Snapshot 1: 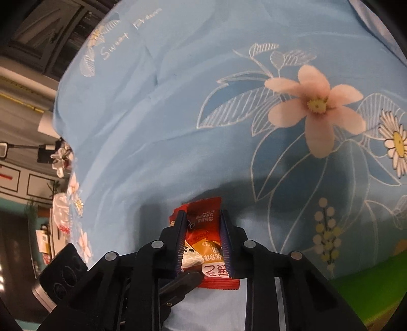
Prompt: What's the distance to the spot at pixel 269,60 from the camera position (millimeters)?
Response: 140mm

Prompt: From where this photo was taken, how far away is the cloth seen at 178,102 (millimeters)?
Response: 201mm

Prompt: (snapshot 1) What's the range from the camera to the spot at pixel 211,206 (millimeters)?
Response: 121mm

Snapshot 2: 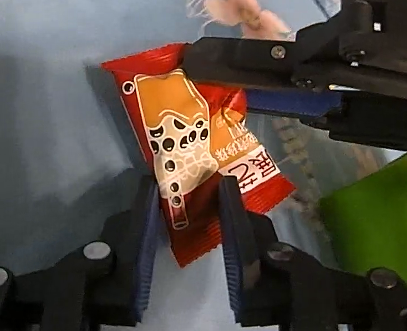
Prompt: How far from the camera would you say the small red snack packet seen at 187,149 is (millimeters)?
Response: 129mm

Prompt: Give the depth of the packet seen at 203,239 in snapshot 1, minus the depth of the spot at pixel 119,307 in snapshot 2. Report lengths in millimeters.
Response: 41mm

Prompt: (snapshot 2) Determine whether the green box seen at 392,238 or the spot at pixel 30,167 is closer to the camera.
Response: the spot at pixel 30,167

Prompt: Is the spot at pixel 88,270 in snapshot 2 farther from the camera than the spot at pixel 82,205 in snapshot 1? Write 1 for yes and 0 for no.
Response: 0

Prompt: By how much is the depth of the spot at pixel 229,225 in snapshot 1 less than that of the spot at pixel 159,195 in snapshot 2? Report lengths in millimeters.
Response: 30mm

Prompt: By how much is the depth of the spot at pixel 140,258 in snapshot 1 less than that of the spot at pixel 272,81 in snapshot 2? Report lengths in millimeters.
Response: 52mm

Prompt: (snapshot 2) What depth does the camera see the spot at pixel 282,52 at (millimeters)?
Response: 110mm

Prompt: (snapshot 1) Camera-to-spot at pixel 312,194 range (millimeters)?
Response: 101mm

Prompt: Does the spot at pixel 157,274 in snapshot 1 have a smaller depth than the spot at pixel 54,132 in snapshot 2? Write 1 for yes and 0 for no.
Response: 1

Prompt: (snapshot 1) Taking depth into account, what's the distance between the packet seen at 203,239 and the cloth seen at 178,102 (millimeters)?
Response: 178mm

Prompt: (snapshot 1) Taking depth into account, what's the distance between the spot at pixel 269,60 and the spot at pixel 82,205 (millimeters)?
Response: 487mm

